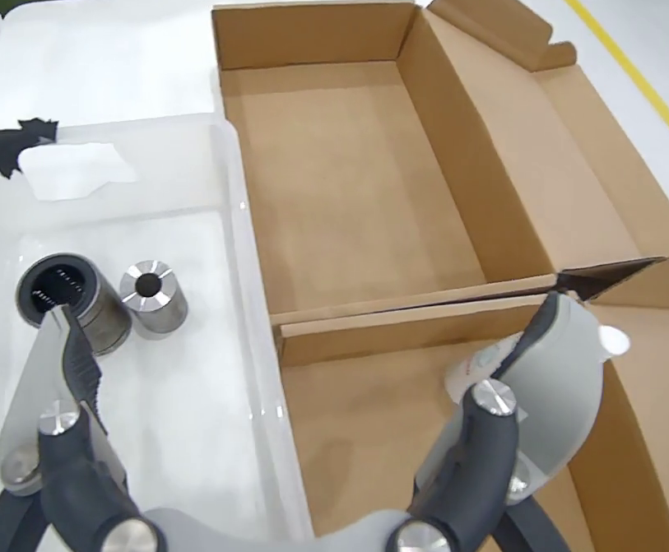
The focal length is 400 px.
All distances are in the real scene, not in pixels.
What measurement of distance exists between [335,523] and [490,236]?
25.7cm

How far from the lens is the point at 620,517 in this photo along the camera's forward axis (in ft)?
0.864

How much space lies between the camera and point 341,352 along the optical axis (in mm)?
292

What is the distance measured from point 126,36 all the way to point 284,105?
20.8 centimetres

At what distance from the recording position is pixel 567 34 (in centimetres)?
172.7

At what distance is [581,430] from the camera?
3.43 inches

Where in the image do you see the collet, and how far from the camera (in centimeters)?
(155, 296), 25.4 centimeters

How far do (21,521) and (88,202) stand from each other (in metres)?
0.288

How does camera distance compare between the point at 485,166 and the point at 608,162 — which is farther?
the point at 608,162

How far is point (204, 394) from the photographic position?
281mm

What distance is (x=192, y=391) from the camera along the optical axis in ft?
0.919

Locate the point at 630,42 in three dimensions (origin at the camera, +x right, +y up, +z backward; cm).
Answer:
(135.5, 106.8, -182.6)

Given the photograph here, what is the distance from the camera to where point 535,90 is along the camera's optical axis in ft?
1.610

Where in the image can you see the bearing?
(71,298)

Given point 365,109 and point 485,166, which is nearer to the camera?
point 485,166

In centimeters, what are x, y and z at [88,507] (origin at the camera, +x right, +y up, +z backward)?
(-4.4, -4.1, -6.3)

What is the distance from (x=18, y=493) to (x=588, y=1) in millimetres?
2656

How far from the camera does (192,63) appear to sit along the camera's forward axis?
1.372 feet

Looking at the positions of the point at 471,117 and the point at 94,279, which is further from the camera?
the point at 471,117
